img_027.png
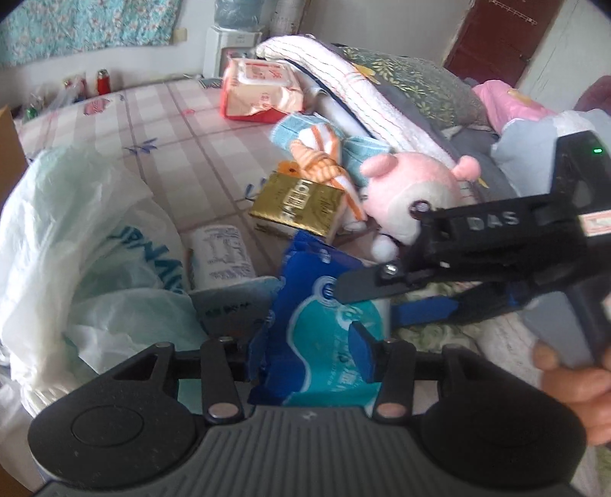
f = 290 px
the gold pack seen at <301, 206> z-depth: 247 millimetres
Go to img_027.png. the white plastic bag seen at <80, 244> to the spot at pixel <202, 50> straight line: 1825 millimetres
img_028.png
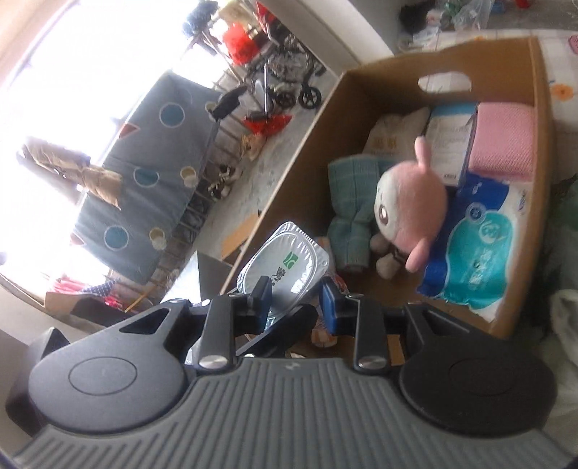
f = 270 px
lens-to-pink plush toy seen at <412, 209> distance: 255 millimetres
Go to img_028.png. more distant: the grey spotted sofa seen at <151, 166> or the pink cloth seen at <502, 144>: the grey spotted sofa
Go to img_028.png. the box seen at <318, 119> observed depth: 380 millimetres
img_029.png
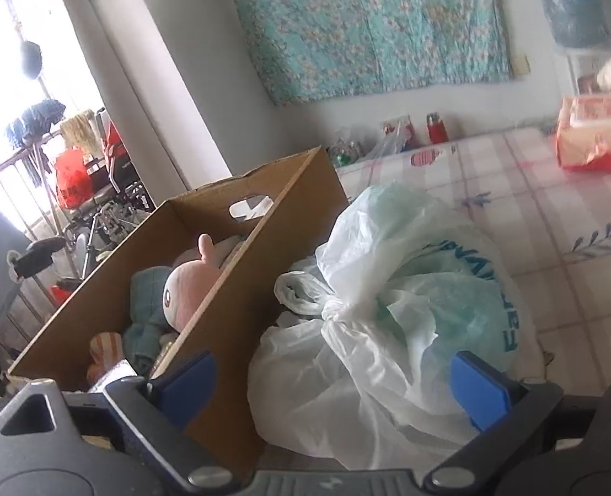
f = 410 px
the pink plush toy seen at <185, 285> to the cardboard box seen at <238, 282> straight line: 149 millimetres
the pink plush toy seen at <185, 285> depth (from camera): 453 millimetres
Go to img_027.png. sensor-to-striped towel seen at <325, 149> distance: 302 millimetres
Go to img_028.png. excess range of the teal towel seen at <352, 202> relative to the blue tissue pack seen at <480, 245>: 151 millimetres
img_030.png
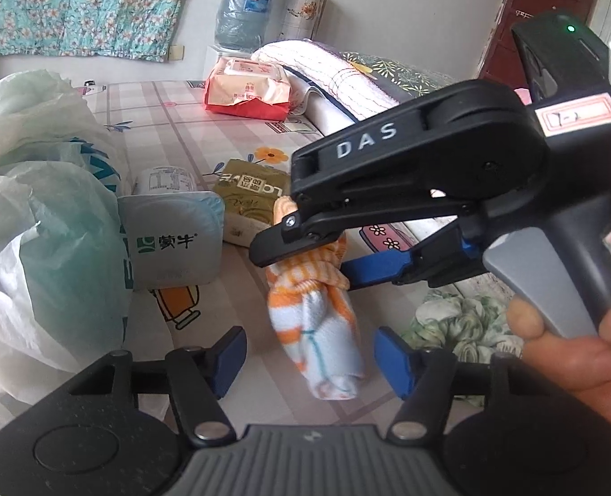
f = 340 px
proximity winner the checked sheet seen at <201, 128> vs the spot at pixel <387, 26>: the checked sheet seen at <201, 128>
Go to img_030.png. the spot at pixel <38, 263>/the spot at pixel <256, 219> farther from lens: the spot at pixel <256, 219>
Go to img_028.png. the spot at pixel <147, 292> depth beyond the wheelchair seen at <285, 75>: 632 millimetres
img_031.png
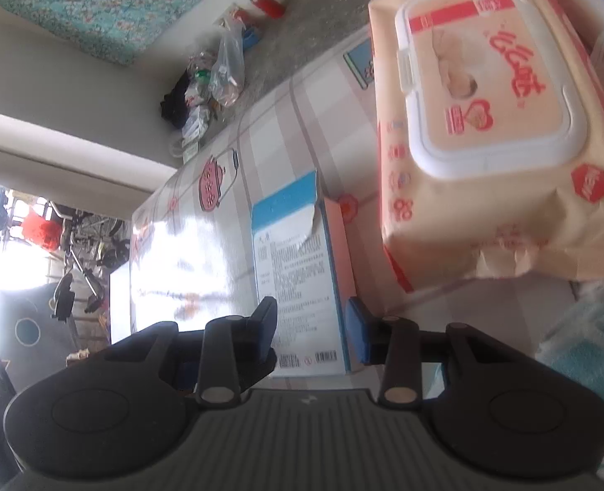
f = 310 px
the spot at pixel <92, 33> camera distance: 1110 millimetres
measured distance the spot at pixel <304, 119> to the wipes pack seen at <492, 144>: 181 millimetres
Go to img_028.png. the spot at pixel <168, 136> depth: 2027 millimetres
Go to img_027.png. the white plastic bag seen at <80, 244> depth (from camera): 100 millimetres
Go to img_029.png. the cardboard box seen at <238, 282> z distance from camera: 329 millimetres
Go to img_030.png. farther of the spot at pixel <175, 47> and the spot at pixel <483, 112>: the spot at pixel <175, 47>
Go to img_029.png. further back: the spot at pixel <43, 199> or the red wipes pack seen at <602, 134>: the spot at pixel <43, 199>
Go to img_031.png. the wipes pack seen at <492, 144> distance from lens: 93 millimetres
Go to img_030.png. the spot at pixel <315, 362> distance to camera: 161 millimetres
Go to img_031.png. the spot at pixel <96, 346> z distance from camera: 2245 millimetres
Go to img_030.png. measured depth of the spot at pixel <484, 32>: 2010 millimetres
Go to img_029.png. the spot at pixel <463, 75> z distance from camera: 1739 millimetres
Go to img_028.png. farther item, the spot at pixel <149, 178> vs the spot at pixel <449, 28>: the spot at pixel <149, 178>
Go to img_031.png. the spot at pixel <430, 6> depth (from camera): 113 millimetres
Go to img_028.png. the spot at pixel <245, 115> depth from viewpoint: 2157 millimetres
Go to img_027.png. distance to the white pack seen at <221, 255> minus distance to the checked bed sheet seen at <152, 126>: -140 millimetres
